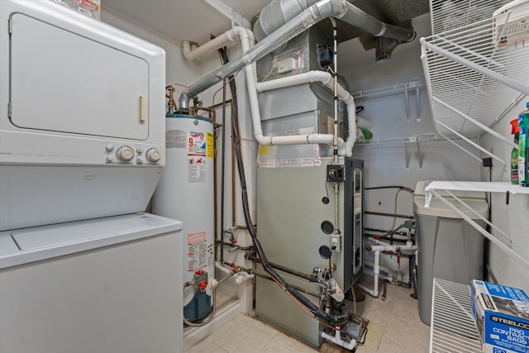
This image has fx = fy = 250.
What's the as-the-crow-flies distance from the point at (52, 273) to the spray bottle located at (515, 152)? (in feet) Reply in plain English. The real-world distance between the point at (52, 273) and the spray bottle located at (515, 152) is approximately 5.9 ft.
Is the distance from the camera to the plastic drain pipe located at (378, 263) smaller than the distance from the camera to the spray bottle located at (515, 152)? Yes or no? no
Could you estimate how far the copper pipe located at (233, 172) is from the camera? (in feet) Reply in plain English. The estimated depth of the copper pipe located at (233, 172) from the camera is 6.6 ft.
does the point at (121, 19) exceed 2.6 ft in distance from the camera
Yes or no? yes
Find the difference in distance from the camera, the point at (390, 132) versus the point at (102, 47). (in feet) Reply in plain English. The point at (390, 132) is farther from the camera than the point at (102, 47) by 4.3 ft.
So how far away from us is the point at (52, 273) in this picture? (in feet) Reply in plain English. The range from the camera to the point at (52, 273) is 3.0 ft.
